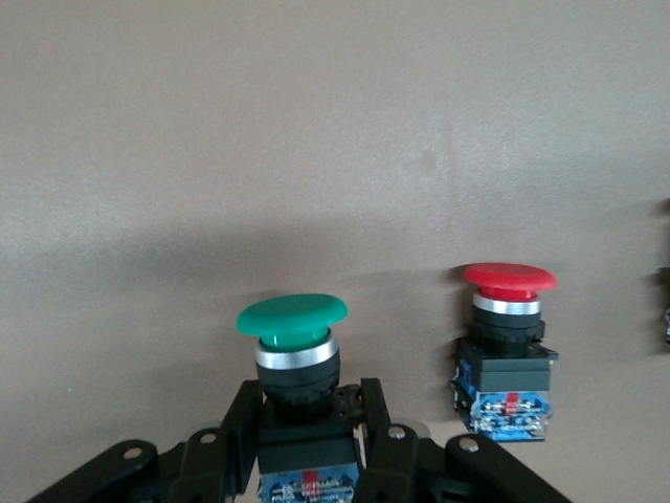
Depth to the spot at pixel (205,117), please. Measure in centimetres. 19.0
Estimate the camera's range to the spot at pixel (102,419). Measure in centimetres. 20.6
Tell me which of the spot at pixel (225,73) and the button located at (290,321) is more distant from the lens. spot at pixel (225,73)
Give me the range from the camera to the spot at pixel (198,150). Measure in centimetres. 19.2
what depth is the spot at pixel (286,112) at
Measure in centimetres. 19.1
